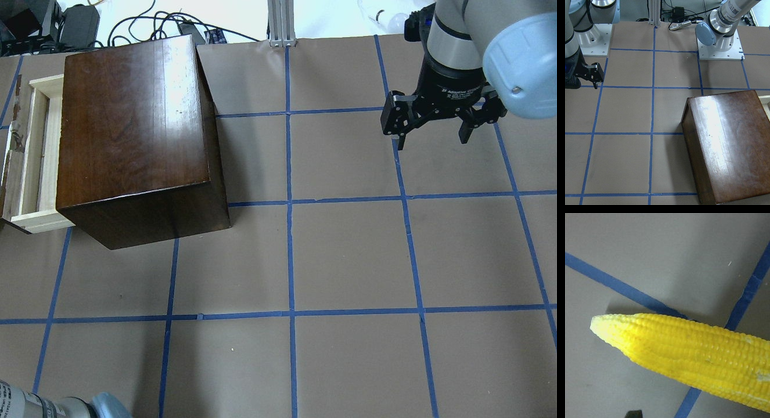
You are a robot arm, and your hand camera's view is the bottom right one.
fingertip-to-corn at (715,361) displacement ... 0.005 m to the left, 0.022 m up, 0.033 m forward.
